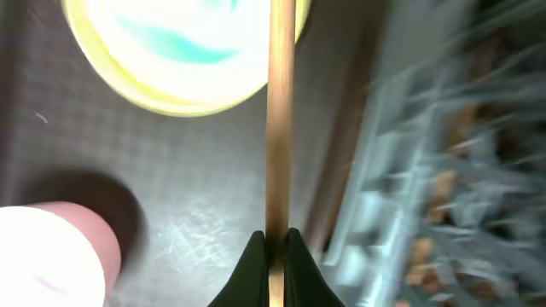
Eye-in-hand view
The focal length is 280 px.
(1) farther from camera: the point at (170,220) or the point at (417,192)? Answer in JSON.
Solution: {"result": "point at (170,220)"}
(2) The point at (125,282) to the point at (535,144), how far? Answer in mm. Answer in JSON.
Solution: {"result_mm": 378}
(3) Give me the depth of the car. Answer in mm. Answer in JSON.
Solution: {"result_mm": null}
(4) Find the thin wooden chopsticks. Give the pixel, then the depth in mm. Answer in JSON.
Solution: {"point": [280, 111], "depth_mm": 84}
